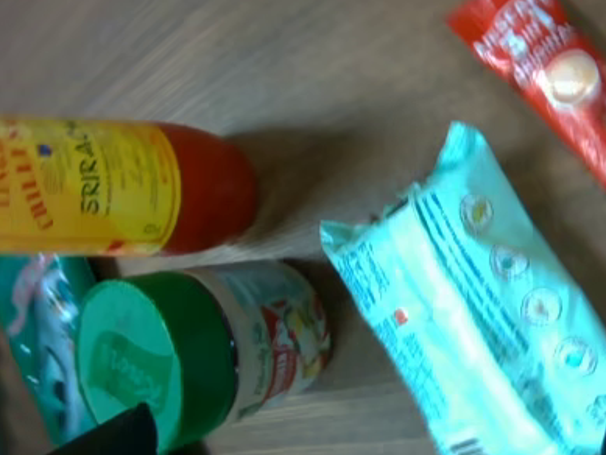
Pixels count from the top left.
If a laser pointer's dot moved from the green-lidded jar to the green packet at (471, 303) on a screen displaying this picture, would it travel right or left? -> Right
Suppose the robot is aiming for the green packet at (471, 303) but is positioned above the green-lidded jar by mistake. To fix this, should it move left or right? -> Right
